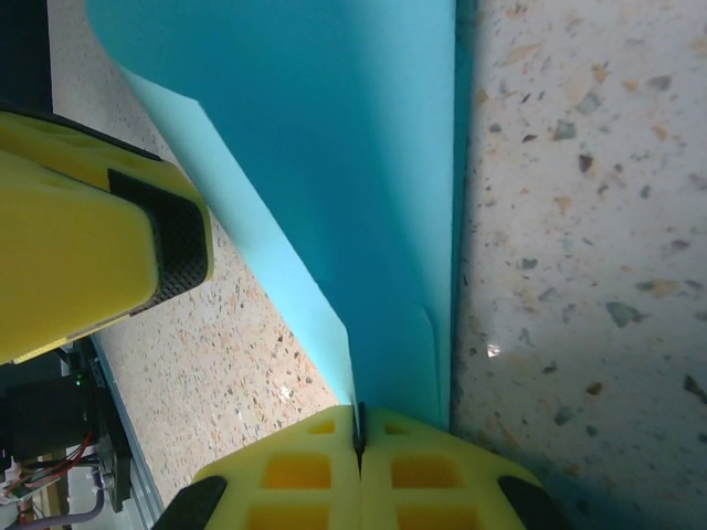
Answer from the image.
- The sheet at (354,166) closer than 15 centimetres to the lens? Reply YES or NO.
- YES
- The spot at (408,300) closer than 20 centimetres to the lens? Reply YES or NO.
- YES
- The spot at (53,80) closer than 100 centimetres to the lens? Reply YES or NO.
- YES
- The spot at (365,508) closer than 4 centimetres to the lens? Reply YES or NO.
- NO
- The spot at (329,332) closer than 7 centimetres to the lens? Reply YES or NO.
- NO
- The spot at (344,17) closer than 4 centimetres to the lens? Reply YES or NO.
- NO
